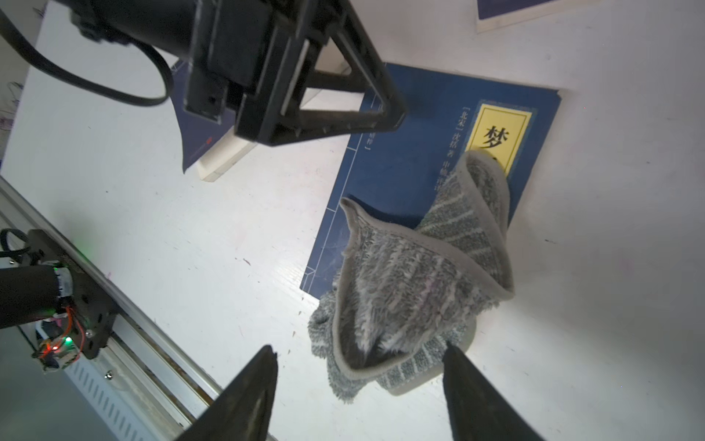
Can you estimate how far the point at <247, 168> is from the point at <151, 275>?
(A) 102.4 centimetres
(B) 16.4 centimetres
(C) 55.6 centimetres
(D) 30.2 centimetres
(B) 16.4 centimetres

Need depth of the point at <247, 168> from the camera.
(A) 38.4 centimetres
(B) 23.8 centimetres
(B) 23.8 centimetres

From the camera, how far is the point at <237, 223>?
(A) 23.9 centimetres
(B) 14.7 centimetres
(A) 23.9 centimetres

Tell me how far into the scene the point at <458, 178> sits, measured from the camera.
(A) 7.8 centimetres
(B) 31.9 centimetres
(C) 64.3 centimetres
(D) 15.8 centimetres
(D) 15.8 centimetres

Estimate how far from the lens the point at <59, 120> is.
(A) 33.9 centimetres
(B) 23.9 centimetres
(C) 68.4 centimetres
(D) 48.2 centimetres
(A) 33.9 centimetres

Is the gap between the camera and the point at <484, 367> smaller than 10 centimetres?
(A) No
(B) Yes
(A) No

